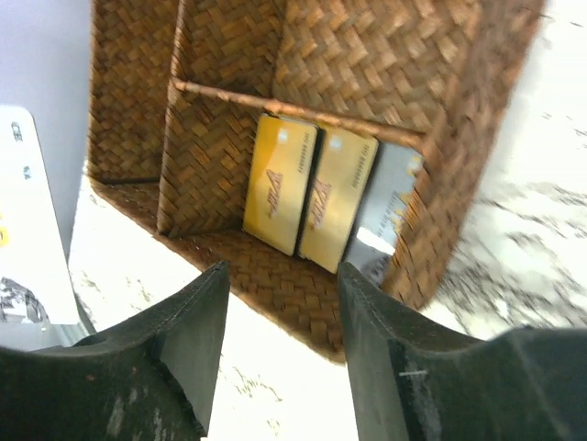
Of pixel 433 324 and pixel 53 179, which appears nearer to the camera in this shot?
pixel 433 324

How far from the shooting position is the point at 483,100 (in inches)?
5.25

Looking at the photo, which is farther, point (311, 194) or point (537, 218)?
point (311, 194)

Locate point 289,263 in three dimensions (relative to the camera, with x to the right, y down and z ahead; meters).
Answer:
(-0.005, 0.026, 0.235)

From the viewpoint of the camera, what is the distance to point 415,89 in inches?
7.51

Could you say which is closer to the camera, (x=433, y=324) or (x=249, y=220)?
(x=433, y=324)

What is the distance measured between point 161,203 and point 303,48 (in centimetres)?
13.4

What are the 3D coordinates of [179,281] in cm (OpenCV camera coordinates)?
(-11.8, 5.9, 36.1)

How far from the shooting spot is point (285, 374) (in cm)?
28.2

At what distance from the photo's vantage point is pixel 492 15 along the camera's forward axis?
0.359 ft

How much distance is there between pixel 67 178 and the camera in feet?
1.70

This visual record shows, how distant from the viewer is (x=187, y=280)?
35.1 centimetres

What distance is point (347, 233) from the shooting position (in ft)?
0.72

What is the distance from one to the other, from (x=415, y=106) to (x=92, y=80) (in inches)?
8.99

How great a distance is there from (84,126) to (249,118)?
1.144 ft

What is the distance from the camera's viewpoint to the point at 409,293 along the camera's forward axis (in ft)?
0.50

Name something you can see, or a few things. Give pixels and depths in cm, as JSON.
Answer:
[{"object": "grey card", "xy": [385, 207], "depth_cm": 20.6}]

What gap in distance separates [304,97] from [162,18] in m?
0.14
